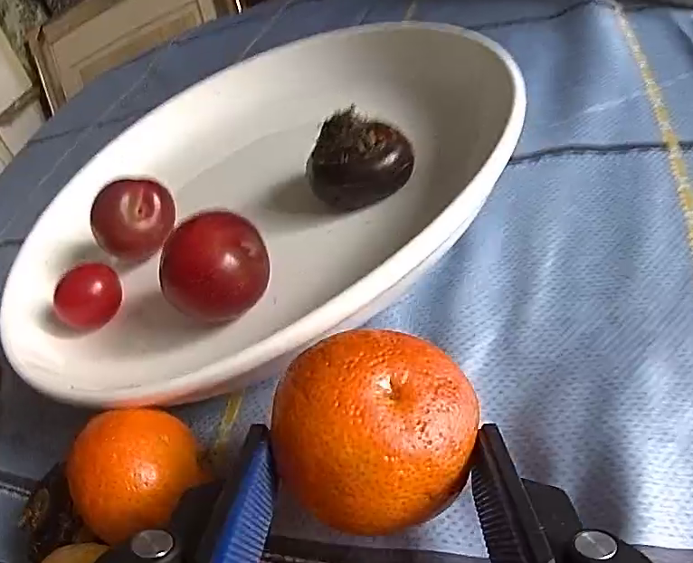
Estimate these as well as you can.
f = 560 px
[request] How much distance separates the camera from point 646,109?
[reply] I'd estimate 217mm.
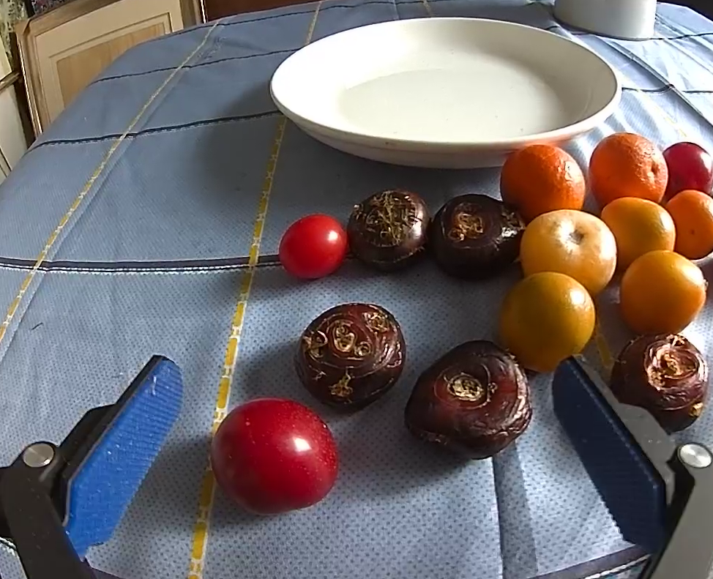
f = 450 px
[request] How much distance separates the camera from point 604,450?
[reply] I'd estimate 79mm.
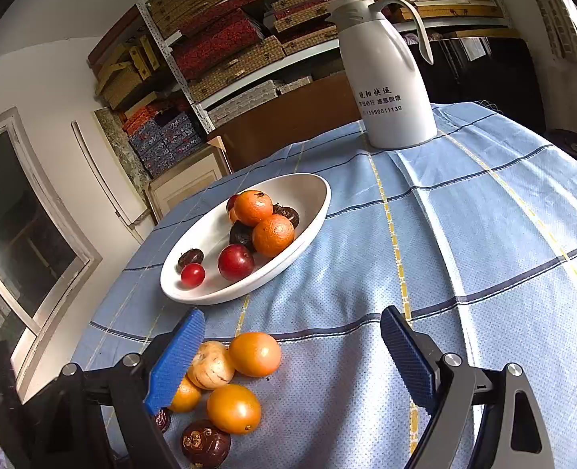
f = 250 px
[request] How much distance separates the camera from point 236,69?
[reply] I'd estimate 1012mm.
